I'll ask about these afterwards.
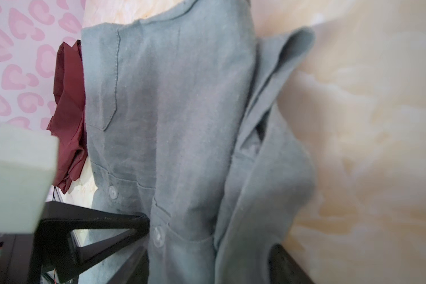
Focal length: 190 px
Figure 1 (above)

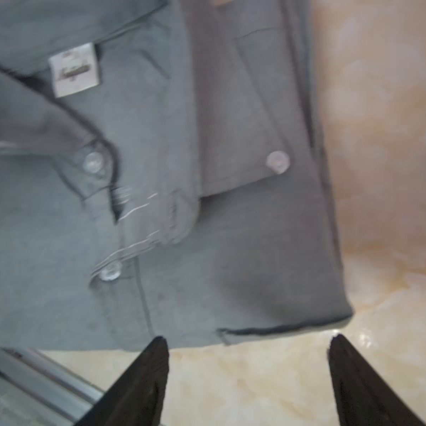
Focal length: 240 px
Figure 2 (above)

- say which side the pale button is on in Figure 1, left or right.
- left
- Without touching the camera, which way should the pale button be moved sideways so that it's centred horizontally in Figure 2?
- left
